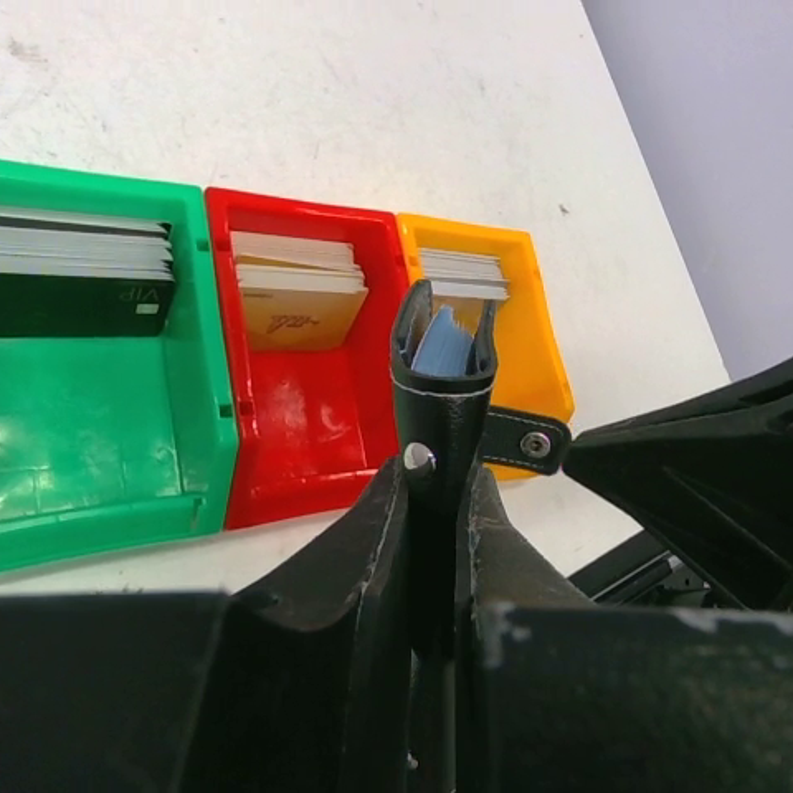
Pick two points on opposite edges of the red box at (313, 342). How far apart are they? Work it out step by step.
Physical size ≈ 17.9 cm
Endpoints: (304, 202), (324, 509)
Size in the image = √((324 − 304)² + (509 − 202)²) = 308 px
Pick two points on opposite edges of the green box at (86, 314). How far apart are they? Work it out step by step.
Physical size ≈ 18.2 cm
Endpoints: (86, 174), (86, 552)
Size in the image = 552 − 174 = 378 px
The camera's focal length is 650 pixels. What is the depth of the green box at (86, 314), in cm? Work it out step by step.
Depth = focal length × physical size ÷ size in the image = 650 × 18.2 ÷ 378 = 31.3 cm
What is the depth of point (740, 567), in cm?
19.4
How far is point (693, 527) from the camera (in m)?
0.199
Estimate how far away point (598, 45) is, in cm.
82.8
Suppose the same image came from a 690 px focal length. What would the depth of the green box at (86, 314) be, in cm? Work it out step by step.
Depth = focal length × physical size ÷ size in the image = 690 × 18.2 ÷ 378 = 33.2 cm
